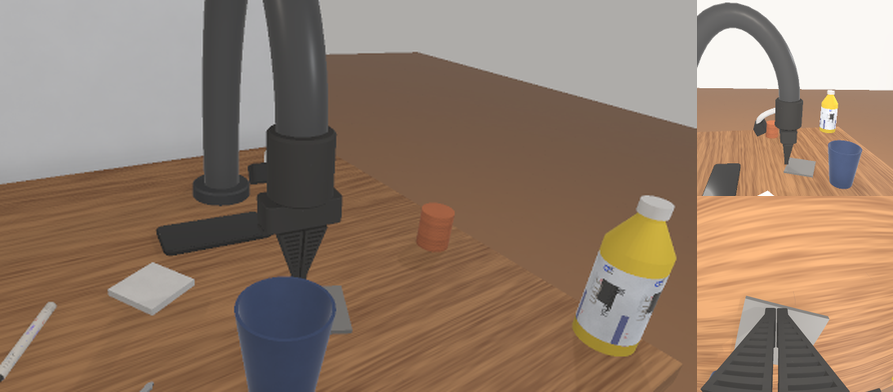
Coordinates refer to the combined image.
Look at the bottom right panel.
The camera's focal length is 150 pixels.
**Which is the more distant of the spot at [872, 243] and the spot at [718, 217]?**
The spot at [872, 243].

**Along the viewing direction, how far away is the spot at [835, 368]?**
Approximately 19.0 cm.

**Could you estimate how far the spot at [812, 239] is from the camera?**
Approximately 10.6 cm.

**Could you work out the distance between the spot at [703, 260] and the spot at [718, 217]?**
Approximately 3.7 cm.

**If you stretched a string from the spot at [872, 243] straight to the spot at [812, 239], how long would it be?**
Approximately 5.5 cm.

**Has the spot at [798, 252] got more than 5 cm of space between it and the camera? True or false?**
True.

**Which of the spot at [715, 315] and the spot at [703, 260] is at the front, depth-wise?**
The spot at [703, 260].

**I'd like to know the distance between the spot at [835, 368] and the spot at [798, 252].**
Approximately 16.9 cm.

